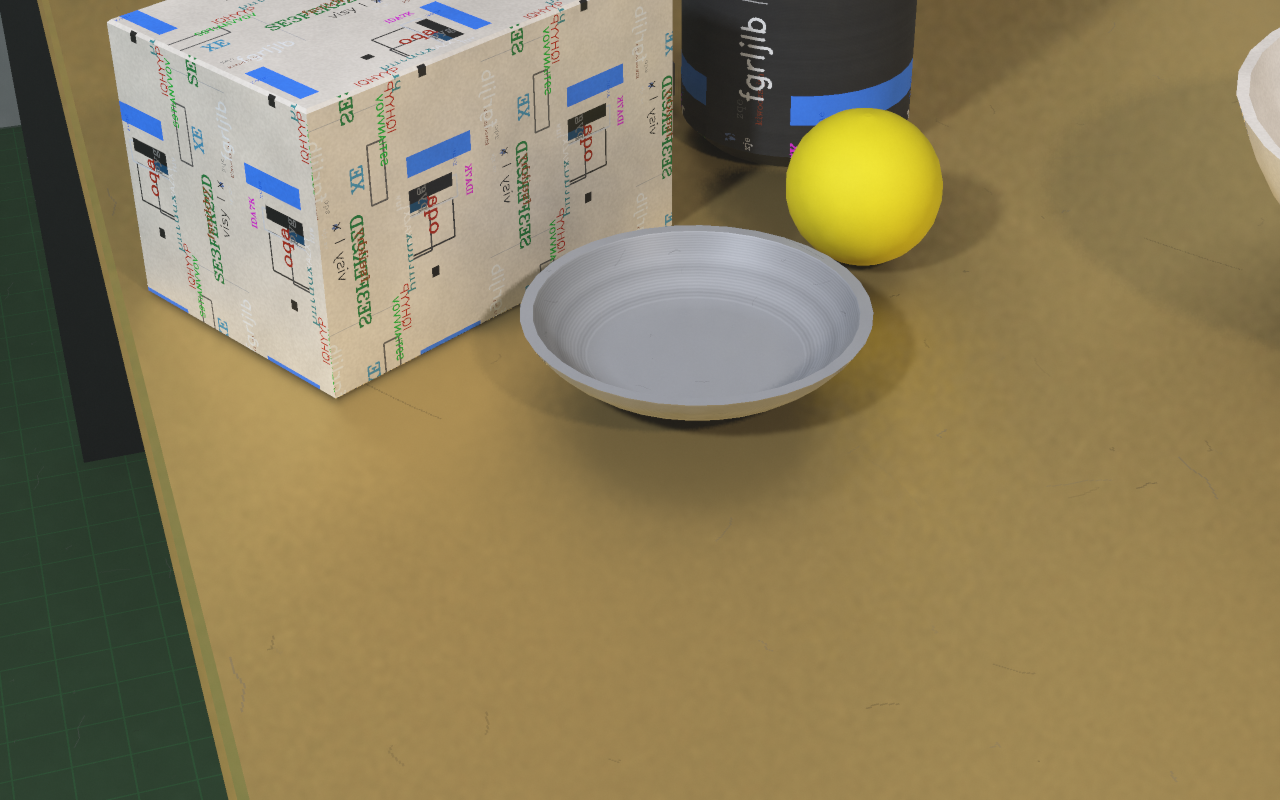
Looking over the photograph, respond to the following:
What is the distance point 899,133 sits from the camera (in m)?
0.51

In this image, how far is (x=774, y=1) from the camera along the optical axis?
54.9 cm

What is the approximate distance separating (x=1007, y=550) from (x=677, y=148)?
0.659ft

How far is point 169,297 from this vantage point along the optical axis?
0.52 meters

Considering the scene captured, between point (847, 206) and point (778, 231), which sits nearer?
point (847, 206)

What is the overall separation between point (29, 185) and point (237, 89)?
6.286ft

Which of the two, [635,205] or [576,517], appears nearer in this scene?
[576,517]

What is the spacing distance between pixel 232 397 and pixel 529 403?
7.0 centimetres

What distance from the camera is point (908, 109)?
0.59m

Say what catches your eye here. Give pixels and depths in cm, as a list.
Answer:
- box [384,161]: 46.5 cm

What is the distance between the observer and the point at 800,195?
1.699ft

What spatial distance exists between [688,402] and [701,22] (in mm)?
157

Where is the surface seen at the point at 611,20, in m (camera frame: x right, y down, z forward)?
(-0.007, -0.092, 0.503)

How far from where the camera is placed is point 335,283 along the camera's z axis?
468 millimetres

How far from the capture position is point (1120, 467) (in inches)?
18.02

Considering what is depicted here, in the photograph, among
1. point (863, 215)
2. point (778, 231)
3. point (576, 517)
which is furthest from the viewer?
point (778, 231)

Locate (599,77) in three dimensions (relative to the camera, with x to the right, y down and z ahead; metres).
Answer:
(-0.010, -0.079, 0.508)

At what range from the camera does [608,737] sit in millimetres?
386
